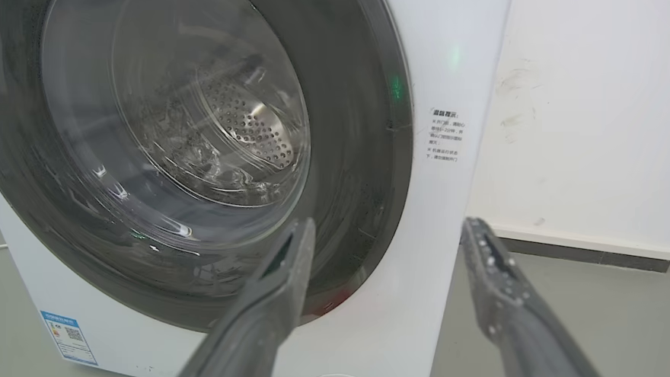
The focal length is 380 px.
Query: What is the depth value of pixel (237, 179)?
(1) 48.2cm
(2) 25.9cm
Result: 1
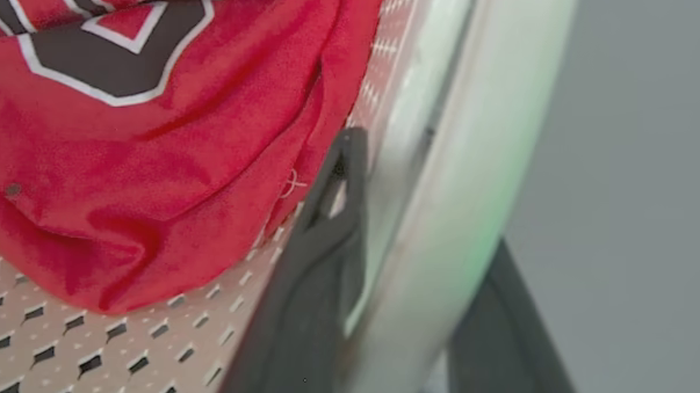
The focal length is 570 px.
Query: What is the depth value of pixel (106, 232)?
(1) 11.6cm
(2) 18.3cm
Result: 2
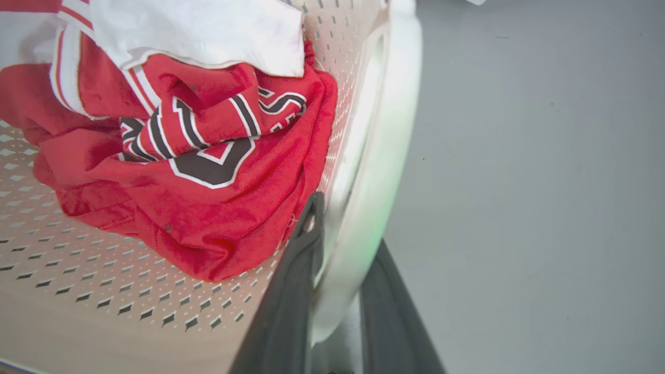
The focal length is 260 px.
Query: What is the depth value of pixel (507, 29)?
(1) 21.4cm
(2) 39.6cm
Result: 2
